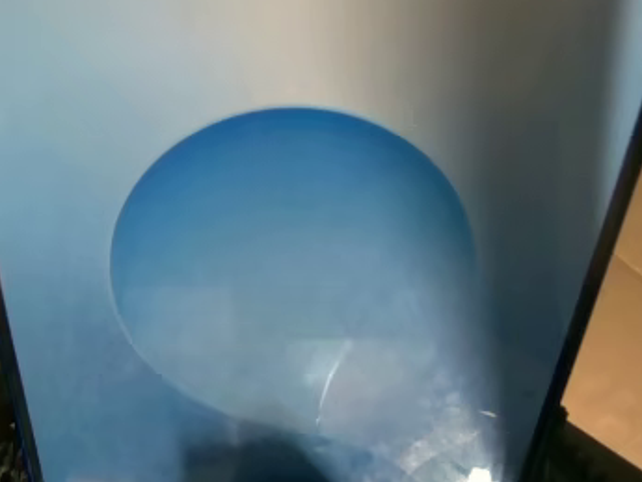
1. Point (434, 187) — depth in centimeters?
7.0
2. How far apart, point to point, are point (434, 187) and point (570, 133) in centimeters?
1.6
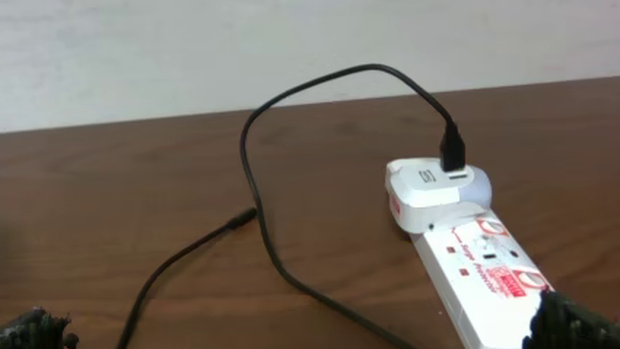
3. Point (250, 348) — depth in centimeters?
29.9
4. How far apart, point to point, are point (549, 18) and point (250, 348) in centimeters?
55.1
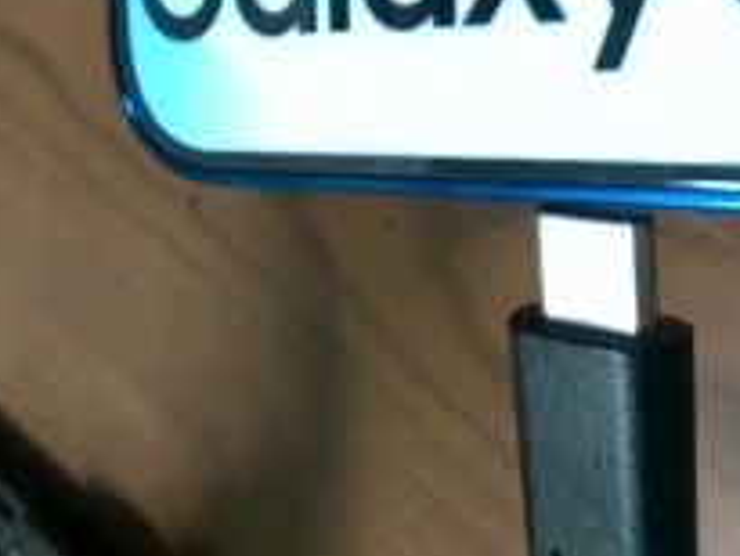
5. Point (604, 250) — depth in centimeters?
7.1
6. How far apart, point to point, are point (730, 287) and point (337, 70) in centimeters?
23.2
